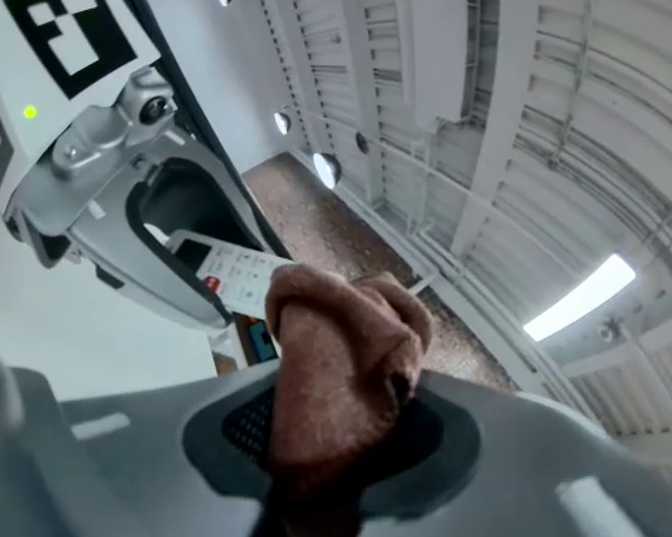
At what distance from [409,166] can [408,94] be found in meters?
1.131

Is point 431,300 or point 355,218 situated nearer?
point 431,300

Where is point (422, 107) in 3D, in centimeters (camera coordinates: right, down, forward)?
(79.9, -146.7, 159.0)

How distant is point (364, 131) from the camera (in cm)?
268.9

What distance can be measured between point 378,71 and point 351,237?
2.480 meters

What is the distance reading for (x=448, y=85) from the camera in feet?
4.133

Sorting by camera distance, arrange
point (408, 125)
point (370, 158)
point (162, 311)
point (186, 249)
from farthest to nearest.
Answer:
point (370, 158)
point (408, 125)
point (186, 249)
point (162, 311)

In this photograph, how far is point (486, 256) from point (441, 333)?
3.630ft

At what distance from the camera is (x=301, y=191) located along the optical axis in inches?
181.84

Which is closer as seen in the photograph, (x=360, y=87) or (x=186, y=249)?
(x=186, y=249)

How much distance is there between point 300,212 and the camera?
4.209m

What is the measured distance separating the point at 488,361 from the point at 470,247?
1.425m

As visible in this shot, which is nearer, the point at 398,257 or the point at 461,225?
the point at 461,225

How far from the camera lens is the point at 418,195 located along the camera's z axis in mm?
2673

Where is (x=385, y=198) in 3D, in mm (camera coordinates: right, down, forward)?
(919, -1292, 3774)

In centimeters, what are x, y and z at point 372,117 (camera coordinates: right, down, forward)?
(52.1, -210.7, 257.9)

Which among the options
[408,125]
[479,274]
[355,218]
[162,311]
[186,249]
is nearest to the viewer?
[162,311]

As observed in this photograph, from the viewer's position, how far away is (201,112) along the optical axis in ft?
2.065

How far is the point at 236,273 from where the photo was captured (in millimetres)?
147

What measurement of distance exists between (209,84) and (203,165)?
232.43 inches

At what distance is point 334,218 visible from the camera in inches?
154.83

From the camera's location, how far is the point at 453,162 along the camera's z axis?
2003mm

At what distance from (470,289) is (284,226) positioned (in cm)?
331.5
